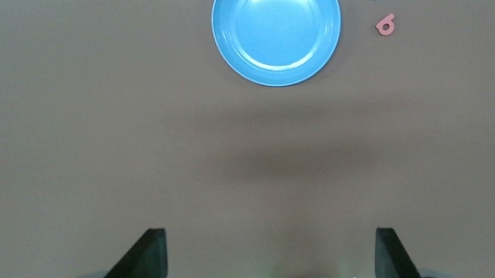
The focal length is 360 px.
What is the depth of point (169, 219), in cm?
65.1
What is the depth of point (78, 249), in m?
0.669
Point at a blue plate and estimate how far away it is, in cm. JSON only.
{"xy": [276, 11], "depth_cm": 55.6}
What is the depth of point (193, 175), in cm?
62.9
